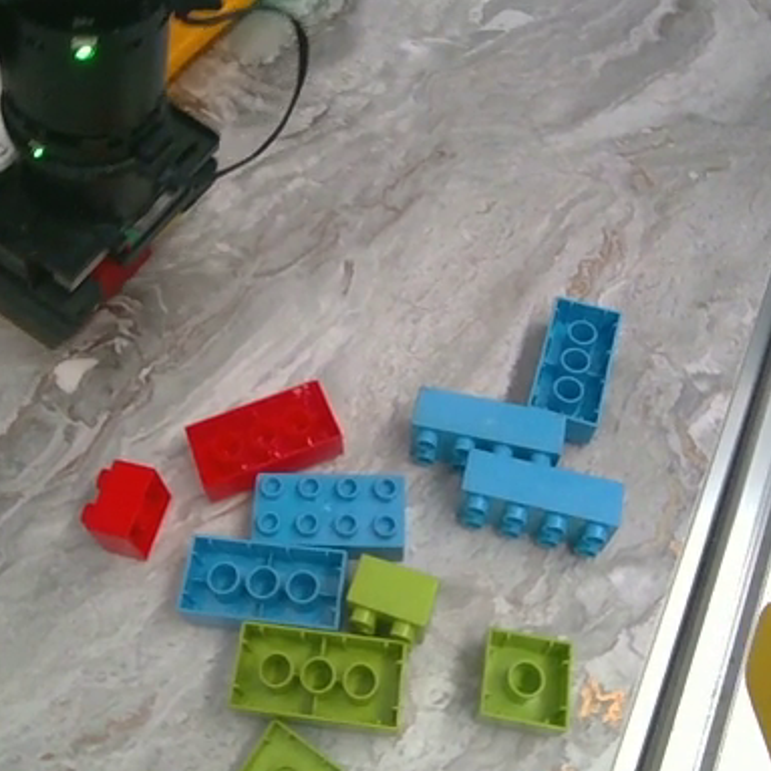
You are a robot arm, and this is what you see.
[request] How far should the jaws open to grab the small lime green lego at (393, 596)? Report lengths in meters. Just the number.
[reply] 0.032
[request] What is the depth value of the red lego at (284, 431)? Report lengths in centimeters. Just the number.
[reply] 35.1
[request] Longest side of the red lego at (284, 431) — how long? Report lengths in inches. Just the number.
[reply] 2.5
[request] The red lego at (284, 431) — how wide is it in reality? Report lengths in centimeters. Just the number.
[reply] 3.4
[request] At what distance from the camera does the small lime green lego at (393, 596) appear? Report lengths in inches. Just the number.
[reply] 11.7
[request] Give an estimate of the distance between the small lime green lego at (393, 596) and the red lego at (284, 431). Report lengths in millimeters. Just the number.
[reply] 90
